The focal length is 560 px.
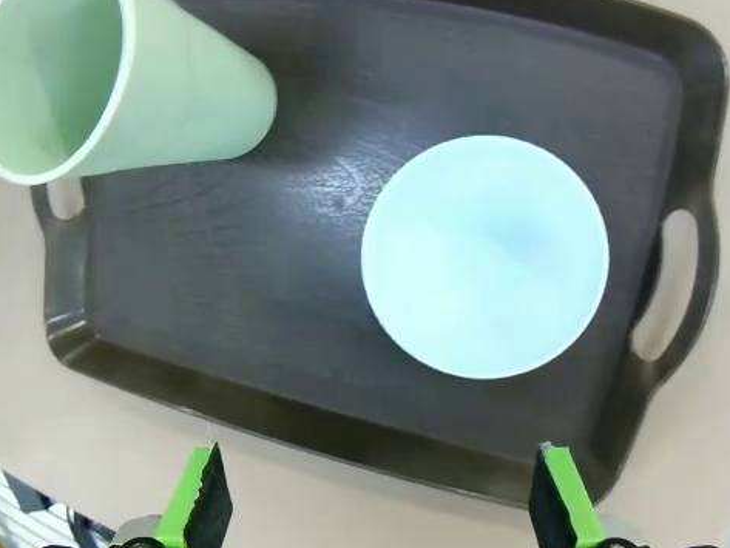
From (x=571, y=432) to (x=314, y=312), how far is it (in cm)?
17.0

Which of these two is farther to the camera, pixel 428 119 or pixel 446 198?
pixel 428 119

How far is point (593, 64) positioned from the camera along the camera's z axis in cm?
27.1

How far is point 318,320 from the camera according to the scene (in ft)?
1.081

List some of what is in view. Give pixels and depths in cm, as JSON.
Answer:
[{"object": "blue bowl", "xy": [485, 255], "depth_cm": 25.2}]

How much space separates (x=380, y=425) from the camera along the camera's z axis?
33.3 centimetres

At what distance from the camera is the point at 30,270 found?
1.254ft

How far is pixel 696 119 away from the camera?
25.5cm

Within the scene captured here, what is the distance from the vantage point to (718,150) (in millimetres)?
241

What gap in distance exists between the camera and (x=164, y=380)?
35.0 centimetres

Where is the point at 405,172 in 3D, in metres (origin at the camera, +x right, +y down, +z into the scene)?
(0.018, -0.046, 0.251)

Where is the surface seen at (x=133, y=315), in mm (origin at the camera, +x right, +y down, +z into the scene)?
(-158, 27, 361)

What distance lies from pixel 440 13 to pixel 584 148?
0.107 meters

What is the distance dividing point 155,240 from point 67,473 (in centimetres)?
23.5

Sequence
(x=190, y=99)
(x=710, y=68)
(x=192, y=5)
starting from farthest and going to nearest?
(x=192, y=5)
(x=710, y=68)
(x=190, y=99)

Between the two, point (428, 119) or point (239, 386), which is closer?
point (428, 119)

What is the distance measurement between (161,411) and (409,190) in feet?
0.809

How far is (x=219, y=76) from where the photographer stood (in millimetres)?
232
